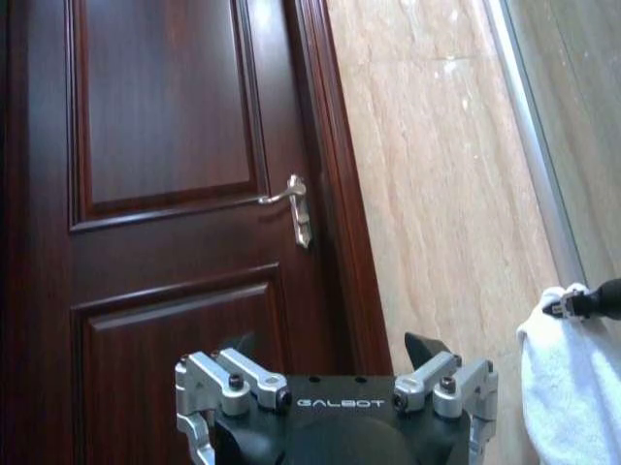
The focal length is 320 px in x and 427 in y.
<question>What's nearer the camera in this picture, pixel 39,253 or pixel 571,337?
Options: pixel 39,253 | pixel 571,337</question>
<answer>pixel 571,337</answer>
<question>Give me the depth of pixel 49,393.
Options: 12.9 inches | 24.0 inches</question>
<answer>24.0 inches</answer>
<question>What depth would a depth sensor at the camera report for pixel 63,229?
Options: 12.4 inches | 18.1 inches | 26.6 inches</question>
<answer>26.6 inches</answer>
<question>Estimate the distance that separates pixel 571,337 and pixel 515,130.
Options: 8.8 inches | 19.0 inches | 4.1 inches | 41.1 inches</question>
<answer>19.0 inches</answer>
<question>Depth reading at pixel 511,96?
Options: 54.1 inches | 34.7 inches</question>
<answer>34.7 inches</answer>
